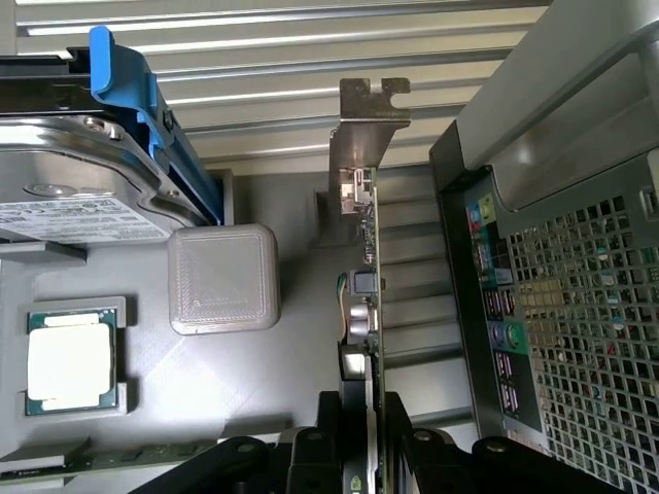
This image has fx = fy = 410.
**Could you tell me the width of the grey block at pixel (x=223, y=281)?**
2.9 cm

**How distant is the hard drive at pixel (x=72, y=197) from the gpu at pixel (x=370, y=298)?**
11.2 cm

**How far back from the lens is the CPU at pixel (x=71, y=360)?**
21.8 cm

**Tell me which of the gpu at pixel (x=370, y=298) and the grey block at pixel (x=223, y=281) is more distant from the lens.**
The gpu

